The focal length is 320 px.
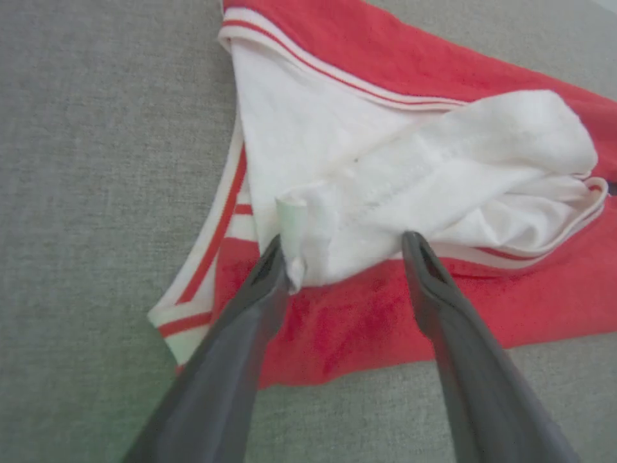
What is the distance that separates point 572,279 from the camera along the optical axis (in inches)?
5.65

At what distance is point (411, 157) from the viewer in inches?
4.41

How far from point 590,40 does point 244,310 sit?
383 mm

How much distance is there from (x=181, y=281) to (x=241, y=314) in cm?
4.2

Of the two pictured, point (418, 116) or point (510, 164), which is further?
point (418, 116)

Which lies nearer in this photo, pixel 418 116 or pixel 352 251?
pixel 352 251

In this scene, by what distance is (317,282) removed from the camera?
0.106 m

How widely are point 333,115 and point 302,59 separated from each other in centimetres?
2.8

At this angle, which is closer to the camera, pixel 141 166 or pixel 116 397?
pixel 116 397

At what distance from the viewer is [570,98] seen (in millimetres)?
183

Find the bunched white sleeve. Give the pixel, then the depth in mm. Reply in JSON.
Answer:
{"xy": [472, 148], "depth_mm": 114}

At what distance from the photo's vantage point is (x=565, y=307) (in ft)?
0.459

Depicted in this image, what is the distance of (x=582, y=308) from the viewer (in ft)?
0.466

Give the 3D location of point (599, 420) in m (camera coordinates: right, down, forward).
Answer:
(0.139, 0.092, 0.136)

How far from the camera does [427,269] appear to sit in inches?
3.72

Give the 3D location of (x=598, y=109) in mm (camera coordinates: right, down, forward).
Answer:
(172, -73, 166)

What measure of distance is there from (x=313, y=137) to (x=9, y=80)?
0.116m

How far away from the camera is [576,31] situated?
253 mm
